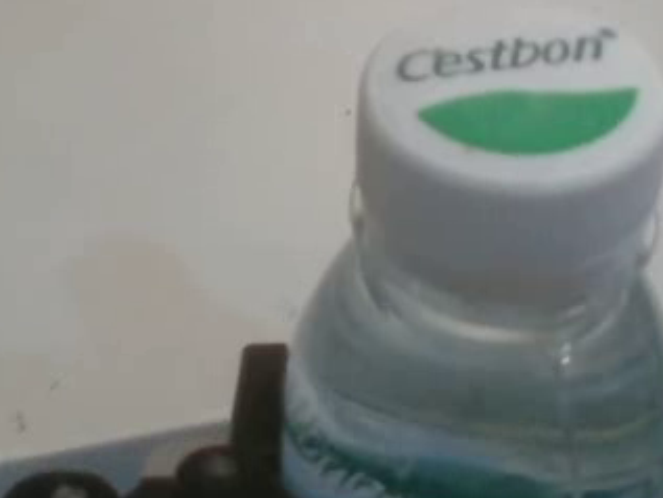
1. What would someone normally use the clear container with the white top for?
Holding drinking water
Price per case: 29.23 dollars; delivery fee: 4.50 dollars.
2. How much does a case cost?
29.23 dollars
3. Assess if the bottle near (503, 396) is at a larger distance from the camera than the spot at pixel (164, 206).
No
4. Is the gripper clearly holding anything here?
It's not clear, though a dark part at the lower left appears right beside the bottle.
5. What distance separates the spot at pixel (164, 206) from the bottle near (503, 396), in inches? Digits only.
9.2
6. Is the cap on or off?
On, closed
